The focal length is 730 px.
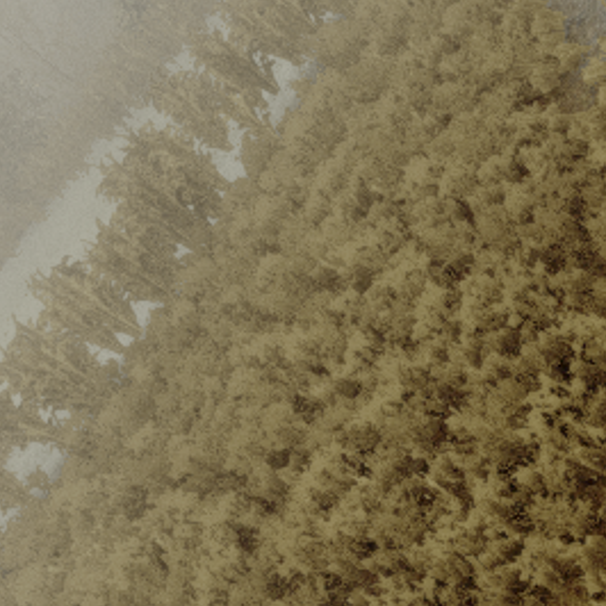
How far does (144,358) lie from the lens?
12367mm

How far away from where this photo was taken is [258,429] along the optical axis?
8378 millimetres

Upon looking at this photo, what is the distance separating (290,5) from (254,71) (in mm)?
1560

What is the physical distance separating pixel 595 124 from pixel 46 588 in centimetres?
949

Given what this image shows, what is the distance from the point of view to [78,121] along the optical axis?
2562 centimetres

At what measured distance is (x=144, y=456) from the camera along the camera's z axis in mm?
10430

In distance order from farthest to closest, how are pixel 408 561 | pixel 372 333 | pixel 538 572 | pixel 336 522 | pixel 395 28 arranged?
pixel 395 28
pixel 372 333
pixel 336 522
pixel 408 561
pixel 538 572

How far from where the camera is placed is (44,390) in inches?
513

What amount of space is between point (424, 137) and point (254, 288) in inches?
127

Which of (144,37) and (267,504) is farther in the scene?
(144,37)

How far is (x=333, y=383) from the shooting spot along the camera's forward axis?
8023 mm

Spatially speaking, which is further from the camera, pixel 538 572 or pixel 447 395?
pixel 447 395

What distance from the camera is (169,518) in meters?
9.26

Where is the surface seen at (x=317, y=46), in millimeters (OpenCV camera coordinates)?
(260, -4741, 13095)

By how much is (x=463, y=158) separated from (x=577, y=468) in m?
3.77

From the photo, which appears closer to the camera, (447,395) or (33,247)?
(447,395)

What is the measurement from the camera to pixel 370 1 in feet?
39.8

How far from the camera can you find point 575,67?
24.9ft

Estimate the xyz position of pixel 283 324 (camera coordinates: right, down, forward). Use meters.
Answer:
(-0.26, 0.25, 9.41)

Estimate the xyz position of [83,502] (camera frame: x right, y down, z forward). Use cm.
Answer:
(-325, 289, 1088)

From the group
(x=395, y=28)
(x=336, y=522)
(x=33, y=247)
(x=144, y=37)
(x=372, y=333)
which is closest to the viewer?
(x=336, y=522)

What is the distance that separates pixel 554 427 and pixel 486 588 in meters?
1.22

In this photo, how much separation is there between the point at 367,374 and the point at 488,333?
1488mm
